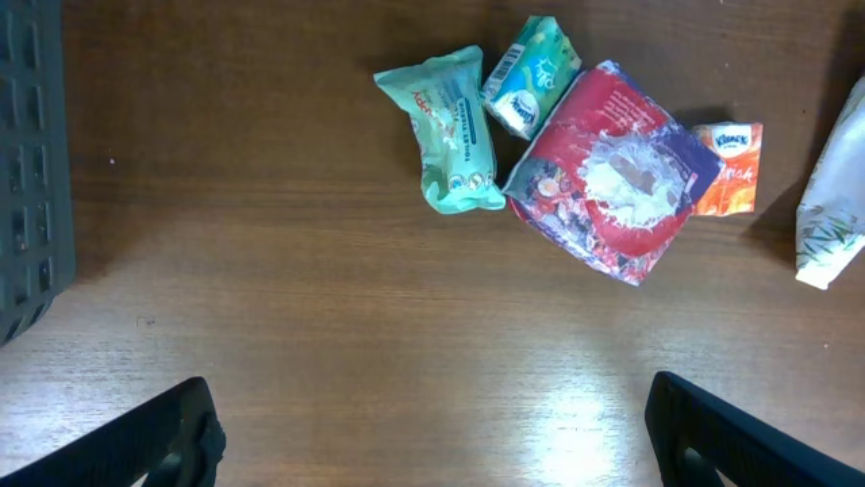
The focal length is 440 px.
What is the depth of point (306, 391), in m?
0.381
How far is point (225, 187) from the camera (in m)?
0.342
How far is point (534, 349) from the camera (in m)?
0.404
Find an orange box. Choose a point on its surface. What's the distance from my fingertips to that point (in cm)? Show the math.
Where the fingertips would meet: at (428, 400), depth ≈ 9.5 cm
Orange box: at (734, 140), depth ≈ 36.5 cm
Ahead = object depth - fingertip depth = 36.5 - 9.5 = 27.0 cm
Right of the fingertips ≈ 25.5 cm
Down from the fingertips ≈ -12.2 cm
Total distance = √(ahead² + right² + down²) = √(27.0² + 25.5² + (-12.2)²) = 39.1 cm
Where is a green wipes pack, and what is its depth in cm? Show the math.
Position in the image: (434, 87)
Edges: (427, 60), (451, 212)
Apparent size = √((451 - 427)² + (212 - 60)²) = 154 px
Physical size ≈ 11.5 cm
Depth = focal length · physical size / apparent size = 440 · 11.5 / 154 = 32.9 cm
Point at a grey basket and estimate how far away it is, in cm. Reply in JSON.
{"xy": [37, 245], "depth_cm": 28.3}
